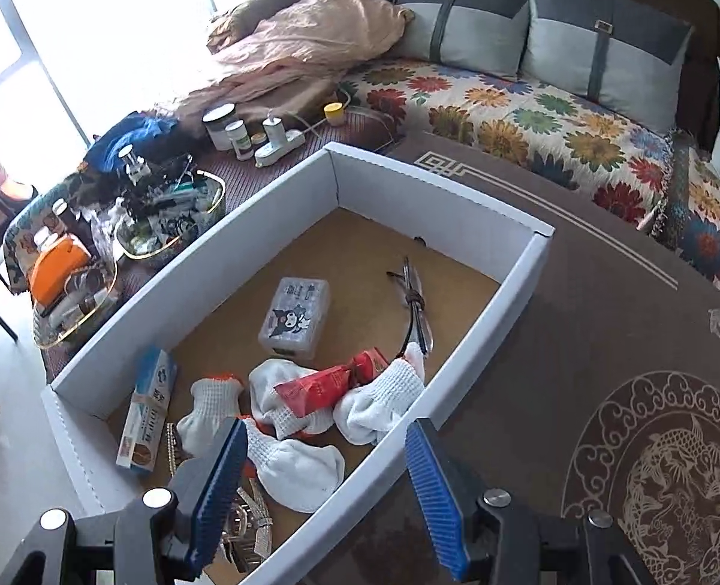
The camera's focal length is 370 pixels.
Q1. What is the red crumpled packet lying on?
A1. White knitted bundles

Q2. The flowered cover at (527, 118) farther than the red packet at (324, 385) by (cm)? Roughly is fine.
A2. 51

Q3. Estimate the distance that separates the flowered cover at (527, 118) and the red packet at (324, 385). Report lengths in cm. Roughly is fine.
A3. 88

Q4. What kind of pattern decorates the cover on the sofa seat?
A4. It has a pattern of large, multicoloured flowers.

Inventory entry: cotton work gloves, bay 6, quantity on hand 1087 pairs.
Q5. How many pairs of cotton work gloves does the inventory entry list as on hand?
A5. The entry lists 1087 pairs on hand.

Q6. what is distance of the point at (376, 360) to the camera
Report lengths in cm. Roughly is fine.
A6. 35

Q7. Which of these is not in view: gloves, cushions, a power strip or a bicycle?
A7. Bicycle

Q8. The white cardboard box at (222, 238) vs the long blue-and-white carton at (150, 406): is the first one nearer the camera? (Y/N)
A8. N

